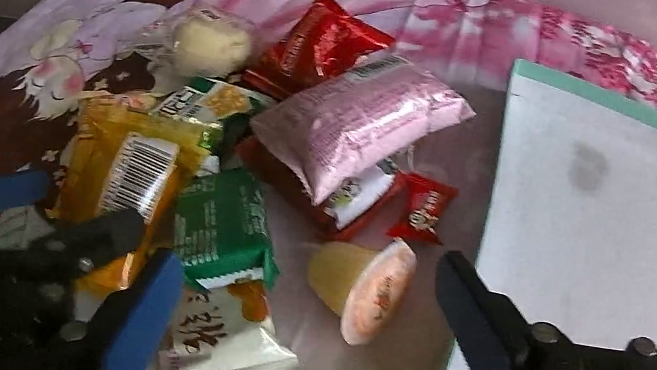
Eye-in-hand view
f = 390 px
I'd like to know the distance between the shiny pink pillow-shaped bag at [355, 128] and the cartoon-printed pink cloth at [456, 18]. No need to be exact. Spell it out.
twenty-one centimetres
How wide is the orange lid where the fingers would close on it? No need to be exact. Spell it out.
four centimetres
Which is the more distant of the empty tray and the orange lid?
the empty tray
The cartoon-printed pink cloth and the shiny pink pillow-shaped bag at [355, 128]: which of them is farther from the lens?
the cartoon-printed pink cloth
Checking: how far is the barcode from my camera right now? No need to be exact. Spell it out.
fifteen centimetres
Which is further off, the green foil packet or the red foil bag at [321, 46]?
the red foil bag
